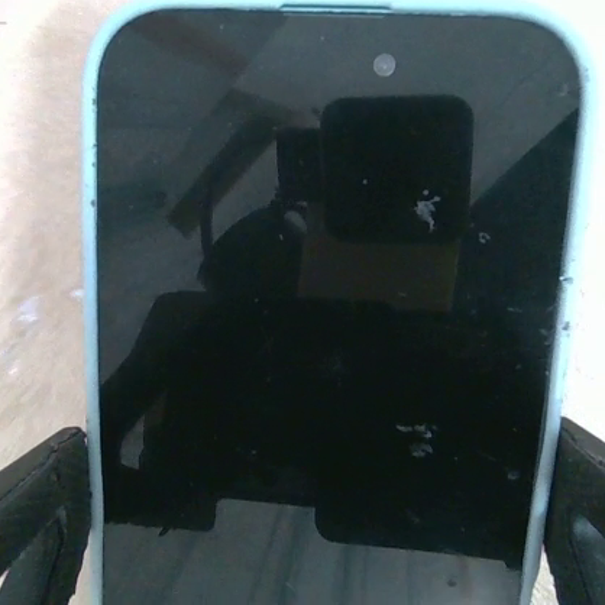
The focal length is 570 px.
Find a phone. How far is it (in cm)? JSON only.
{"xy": [333, 225], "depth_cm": 8.5}
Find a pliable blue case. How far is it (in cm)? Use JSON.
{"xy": [324, 3], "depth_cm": 8.1}
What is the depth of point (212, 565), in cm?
9.2
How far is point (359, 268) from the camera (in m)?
0.085
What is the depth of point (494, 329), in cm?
8.4
